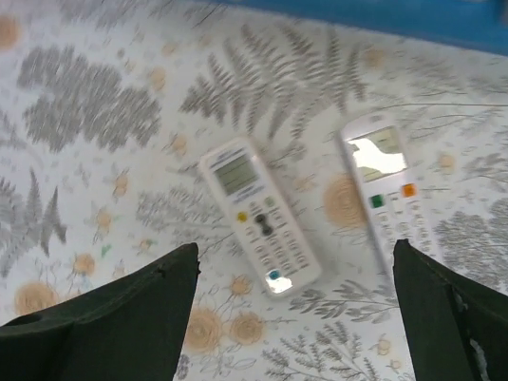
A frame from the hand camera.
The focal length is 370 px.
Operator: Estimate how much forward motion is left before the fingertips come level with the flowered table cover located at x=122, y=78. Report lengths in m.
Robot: 0.205 meters
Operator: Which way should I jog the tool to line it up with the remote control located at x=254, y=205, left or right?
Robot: left
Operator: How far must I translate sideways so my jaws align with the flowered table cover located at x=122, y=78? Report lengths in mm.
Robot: 151 millimeters to the left
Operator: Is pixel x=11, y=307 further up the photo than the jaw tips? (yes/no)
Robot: no
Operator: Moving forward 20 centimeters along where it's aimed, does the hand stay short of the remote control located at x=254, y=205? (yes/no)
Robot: no
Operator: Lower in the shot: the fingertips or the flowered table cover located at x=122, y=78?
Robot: the fingertips
